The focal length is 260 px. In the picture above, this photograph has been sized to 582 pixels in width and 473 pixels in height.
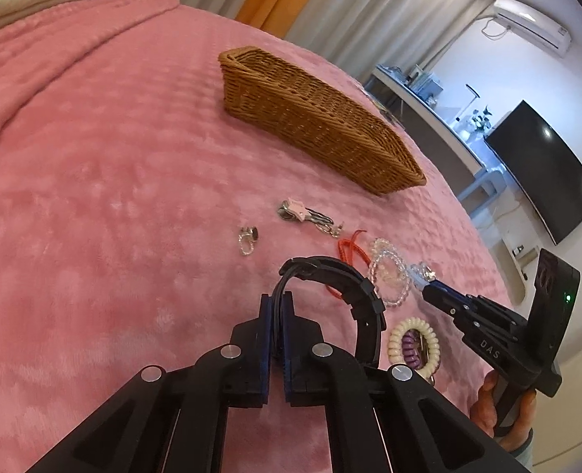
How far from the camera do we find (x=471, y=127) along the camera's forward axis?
1564mm

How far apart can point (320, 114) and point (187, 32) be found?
1.628 ft

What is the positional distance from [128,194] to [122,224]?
0.023 meters

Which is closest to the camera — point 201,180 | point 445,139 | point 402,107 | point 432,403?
point 432,403

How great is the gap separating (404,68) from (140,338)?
8.961 ft

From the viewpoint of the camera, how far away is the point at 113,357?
0.083 m

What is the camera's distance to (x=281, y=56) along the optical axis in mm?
670

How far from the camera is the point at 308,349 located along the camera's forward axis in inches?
3.06

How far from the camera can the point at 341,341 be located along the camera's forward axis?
0.157 metres

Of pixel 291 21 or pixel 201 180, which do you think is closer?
pixel 201 180

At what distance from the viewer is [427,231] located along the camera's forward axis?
0.366 m

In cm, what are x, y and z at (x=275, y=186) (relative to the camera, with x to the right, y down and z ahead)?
(-1.3, -4.3, 21.7)

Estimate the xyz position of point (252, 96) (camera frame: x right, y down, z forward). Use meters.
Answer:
(-0.038, -0.145, 0.232)

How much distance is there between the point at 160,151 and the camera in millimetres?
169

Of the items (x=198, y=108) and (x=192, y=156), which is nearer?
(x=192, y=156)

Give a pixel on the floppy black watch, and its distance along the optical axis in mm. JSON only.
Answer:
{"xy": [335, 283], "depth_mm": 145}

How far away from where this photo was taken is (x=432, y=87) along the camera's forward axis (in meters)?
1.791

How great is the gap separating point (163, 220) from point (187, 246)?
23 millimetres
